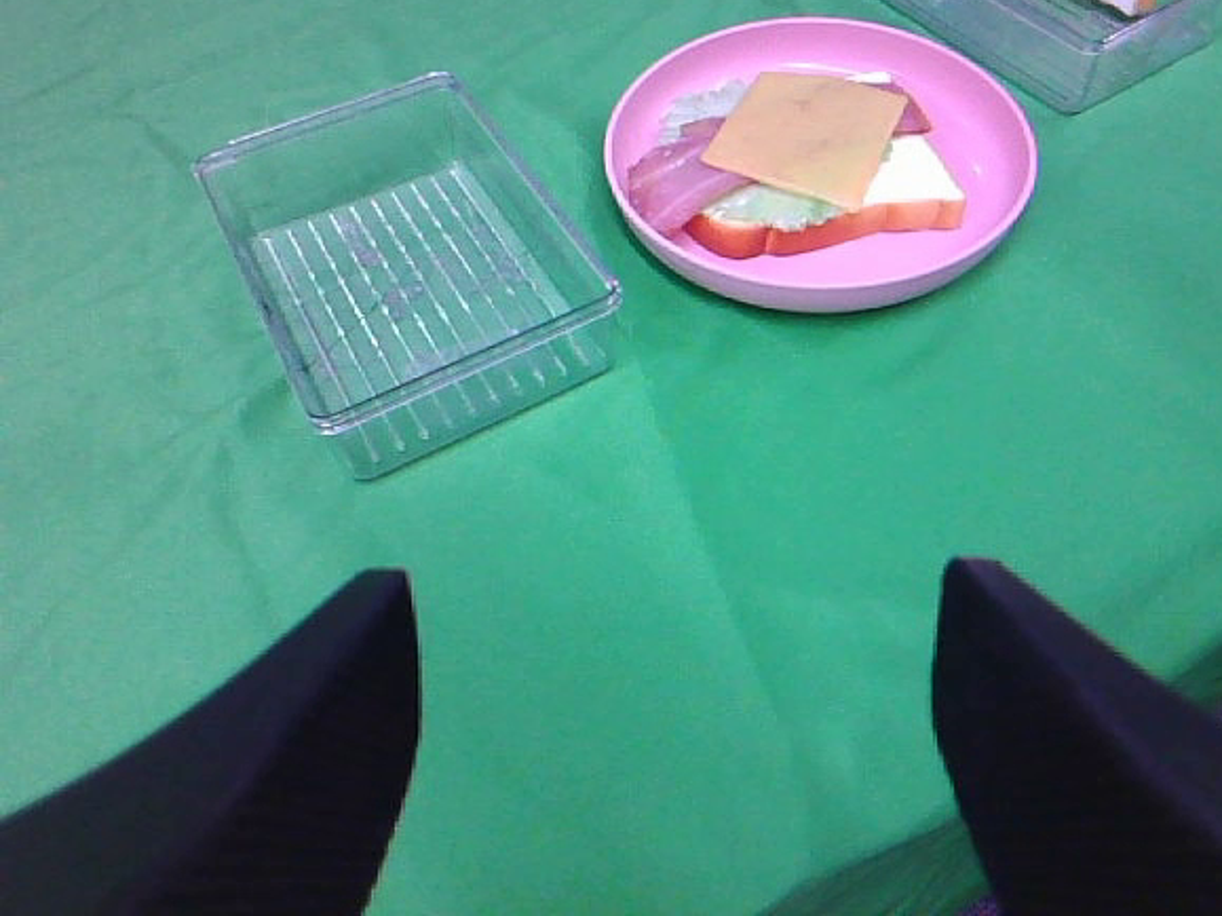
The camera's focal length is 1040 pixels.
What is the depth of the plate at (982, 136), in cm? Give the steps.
Real size ≈ 20.7 cm
Edges: (606, 164), (1035, 164)
Apparent size = 1035 − 606 = 429 px
Distance from the camera = focal length × real size ÷ apparent size = 1040 × 20.7 ÷ 429 = 50.2 cm
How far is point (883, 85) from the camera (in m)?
0.550
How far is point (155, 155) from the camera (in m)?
0.574
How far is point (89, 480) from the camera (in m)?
0.434
